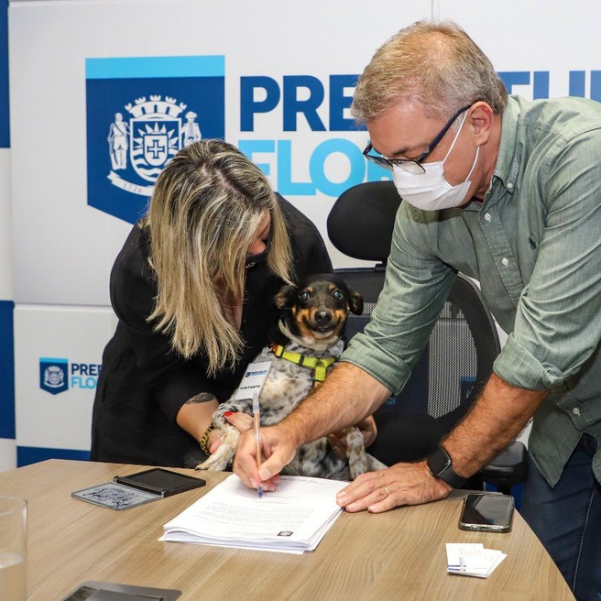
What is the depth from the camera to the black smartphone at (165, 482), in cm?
163.3
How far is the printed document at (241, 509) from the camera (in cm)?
141.6
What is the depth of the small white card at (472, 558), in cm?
126.5
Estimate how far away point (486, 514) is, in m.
1.465
